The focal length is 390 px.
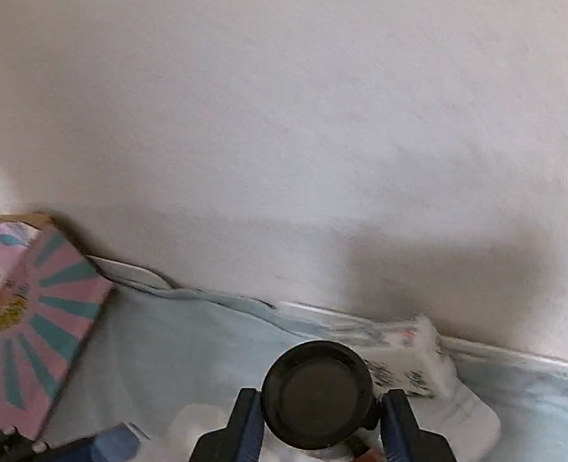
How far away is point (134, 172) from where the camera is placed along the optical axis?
0.706 feet

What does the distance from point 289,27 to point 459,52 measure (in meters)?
0.053

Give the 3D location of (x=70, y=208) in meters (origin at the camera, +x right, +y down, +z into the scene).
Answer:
(-0.176, -0.025, 0.290)

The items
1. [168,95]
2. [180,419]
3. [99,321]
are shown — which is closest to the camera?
[168,95]

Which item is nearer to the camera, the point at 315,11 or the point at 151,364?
the point at 315,11

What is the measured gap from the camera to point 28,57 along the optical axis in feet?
0.557

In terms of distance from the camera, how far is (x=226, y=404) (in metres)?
0.234

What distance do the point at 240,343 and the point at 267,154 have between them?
14.9 cm

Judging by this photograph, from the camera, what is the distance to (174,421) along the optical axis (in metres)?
0.236

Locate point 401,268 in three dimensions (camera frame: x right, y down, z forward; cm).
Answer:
(5.6, 1.7, 17.9)

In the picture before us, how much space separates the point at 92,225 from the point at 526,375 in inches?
13.06

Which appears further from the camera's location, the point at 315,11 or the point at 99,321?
the point at 99,321

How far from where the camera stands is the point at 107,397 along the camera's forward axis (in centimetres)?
26.8

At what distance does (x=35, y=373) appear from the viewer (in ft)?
0.879

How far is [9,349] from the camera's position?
25.1cm

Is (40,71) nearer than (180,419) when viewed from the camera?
Yes

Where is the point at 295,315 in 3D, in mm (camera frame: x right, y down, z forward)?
(7, 56, 255)

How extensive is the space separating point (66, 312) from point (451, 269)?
11.98 inches

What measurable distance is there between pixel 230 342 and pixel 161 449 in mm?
91

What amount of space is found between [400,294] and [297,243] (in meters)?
0.059

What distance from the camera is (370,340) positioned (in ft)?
0.614

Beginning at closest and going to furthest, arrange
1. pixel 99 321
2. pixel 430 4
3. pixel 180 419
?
pixel 430 4, pixel 180 419, pixel 99 321

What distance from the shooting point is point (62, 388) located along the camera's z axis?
0.948ft
